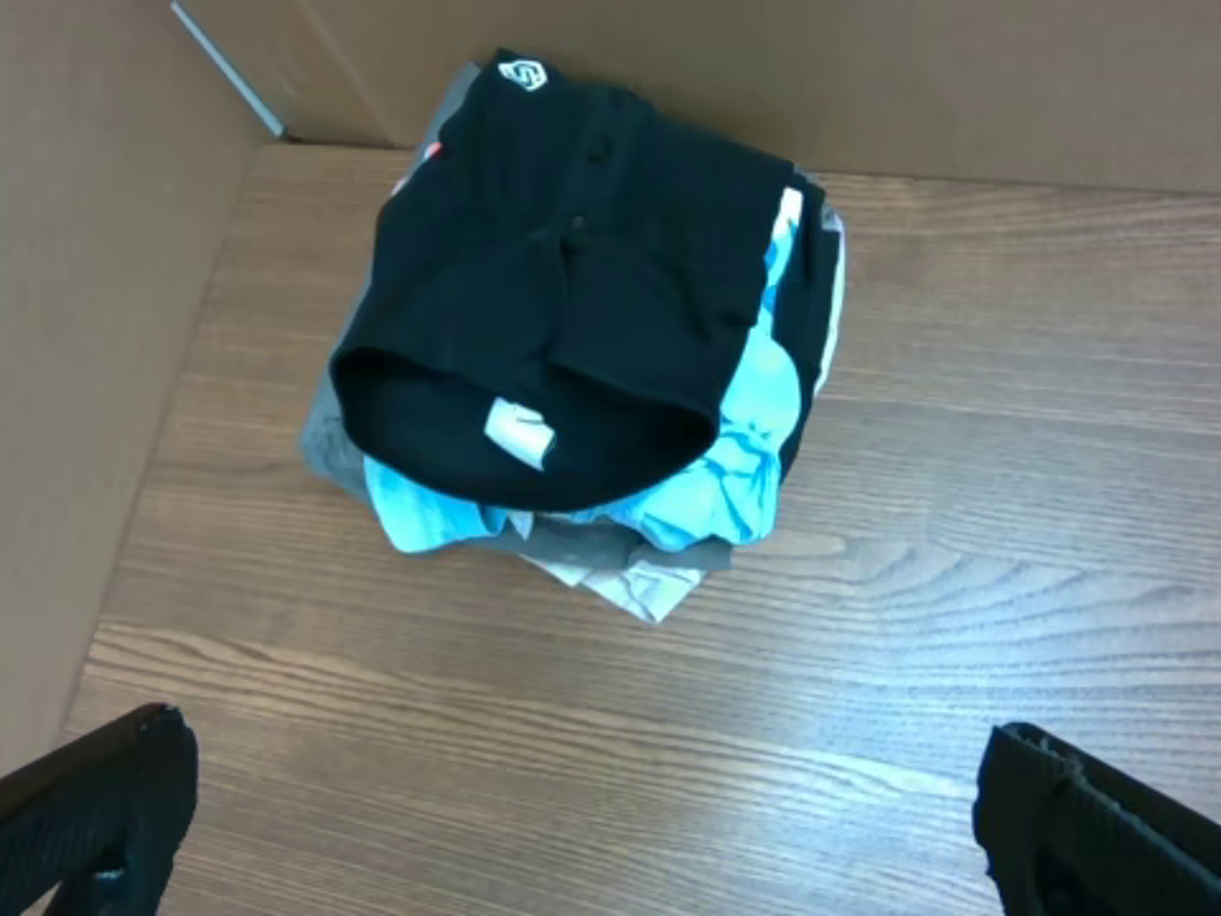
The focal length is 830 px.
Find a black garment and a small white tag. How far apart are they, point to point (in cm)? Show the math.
Black garment: pixel (568, 291), depth ≈ 35.6 cm
Small white tag: pixel (517, 428), depth ≈ 35.8 cm
Gap across the image ≈ 6.3 cm
Depth gap = 35.8 - 35.6 = 0.2 cm
Straight-line distance = √(gap across the image² + depth gap²) = √(6.3² + 0.2²) = 6.3 cm
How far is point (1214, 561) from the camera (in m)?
0.459
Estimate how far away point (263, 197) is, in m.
0.638
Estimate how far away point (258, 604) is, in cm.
53.6
